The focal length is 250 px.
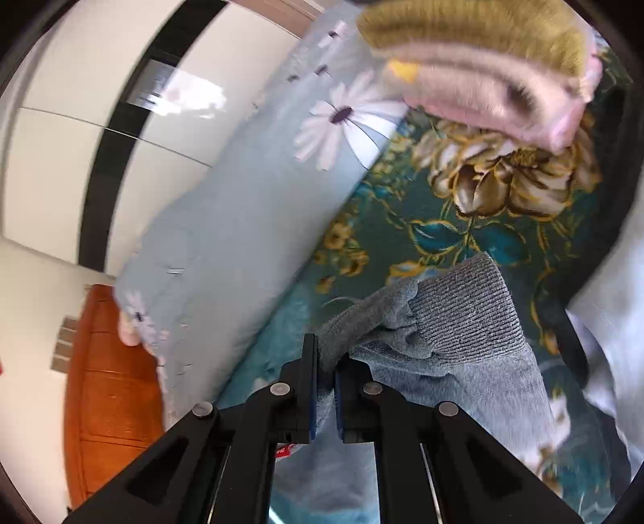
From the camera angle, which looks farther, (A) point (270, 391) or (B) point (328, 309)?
(B) point (328, 309)

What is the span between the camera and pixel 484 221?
186 mm

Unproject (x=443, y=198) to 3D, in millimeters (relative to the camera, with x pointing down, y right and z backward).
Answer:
(-82, 127, -225)

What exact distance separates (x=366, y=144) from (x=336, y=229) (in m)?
0.126

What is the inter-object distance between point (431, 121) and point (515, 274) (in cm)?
21.8

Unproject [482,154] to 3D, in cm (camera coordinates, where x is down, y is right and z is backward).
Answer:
(-12.7, 16.7, -19.3)

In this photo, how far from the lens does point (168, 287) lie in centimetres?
81.9

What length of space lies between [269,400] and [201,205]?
103.6cm

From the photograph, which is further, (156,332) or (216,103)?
(216,103)

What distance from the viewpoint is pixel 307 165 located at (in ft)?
1.149

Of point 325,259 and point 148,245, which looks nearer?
point 325,259

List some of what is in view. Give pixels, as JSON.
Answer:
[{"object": "grey garment", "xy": [455, 323]}]

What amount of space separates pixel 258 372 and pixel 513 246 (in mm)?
424

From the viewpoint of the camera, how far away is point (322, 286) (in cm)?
33.9

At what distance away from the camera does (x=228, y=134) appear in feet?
3.801

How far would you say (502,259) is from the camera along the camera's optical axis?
168 millimetres

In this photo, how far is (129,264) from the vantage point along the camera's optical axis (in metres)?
0.899

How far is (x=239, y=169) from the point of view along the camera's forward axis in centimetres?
69.3
